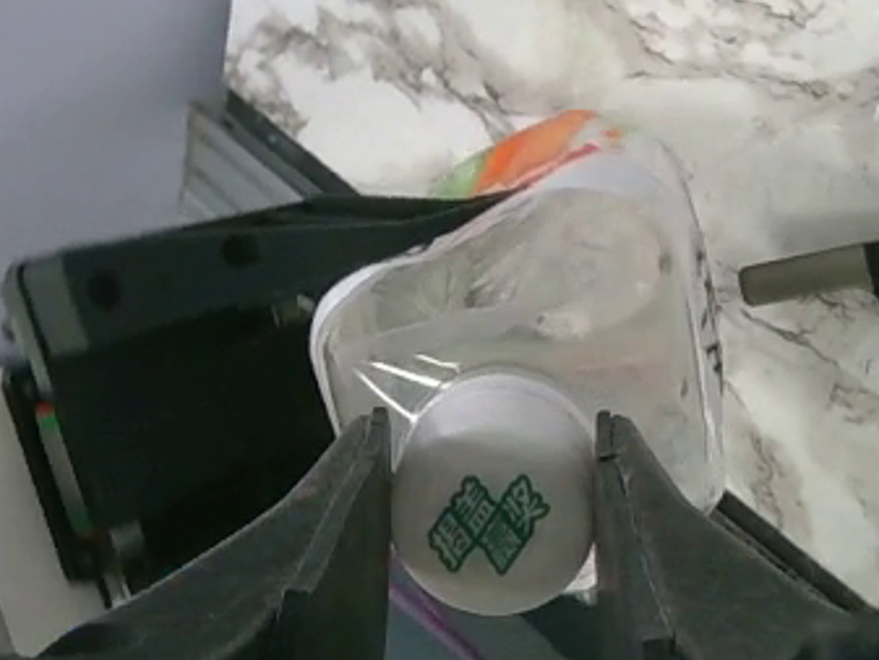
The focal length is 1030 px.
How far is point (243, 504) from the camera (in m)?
0.247
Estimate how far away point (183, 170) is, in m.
0.784
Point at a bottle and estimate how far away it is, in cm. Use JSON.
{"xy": [564, 309], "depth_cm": 17.6}
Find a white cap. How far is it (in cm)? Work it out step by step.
Pixel: (494, 530)
Edge pixels: (488, 614), (496, 371)
Span in the image = √((496 - 488)² + (614 - 371)²) = 243 px
Actual span ≈ 3.2 cm
Depth = focal length · actual span / span in the image = 1030 · 3.2 / 243 = 13.6 cm
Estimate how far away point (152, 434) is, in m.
0.229
